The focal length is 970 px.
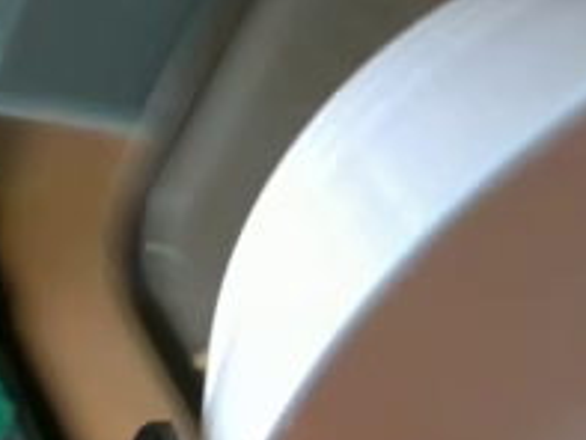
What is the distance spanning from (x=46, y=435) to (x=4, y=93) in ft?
0.69

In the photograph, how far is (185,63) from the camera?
1.337ft

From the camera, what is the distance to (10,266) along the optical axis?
0.54m

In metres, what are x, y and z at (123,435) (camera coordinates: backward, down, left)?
(-0.458, 0.101, 0.081)

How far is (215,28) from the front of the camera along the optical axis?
400 millimetres

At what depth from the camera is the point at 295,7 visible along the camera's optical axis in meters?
0.37

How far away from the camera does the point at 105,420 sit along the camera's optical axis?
1.539ft

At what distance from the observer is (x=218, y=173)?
1.336 feet

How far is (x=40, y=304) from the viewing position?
517 millimetres

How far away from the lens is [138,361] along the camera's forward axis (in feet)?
1.48

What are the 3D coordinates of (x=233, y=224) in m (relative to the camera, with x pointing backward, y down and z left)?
(-0.398, 0.001, 0.025)

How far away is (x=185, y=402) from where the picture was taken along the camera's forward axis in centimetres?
41.5

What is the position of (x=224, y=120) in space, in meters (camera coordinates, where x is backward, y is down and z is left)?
(-0.404, -0.042, 0.030)
